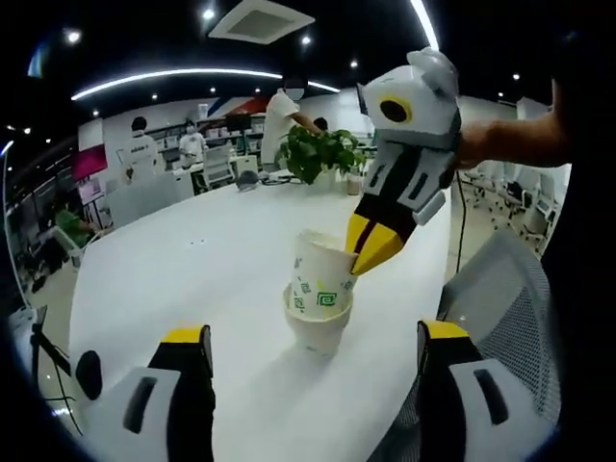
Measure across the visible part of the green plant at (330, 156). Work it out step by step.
True size ~ 37.2 cm
Edge pixels: (279, 152), (365, 160)
Size in the image = sqrt((365 - 279)**2 + (160 - 152)**2) = 86 px
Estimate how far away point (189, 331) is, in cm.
8.0
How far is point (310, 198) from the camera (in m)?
0.83
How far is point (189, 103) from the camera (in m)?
3.70
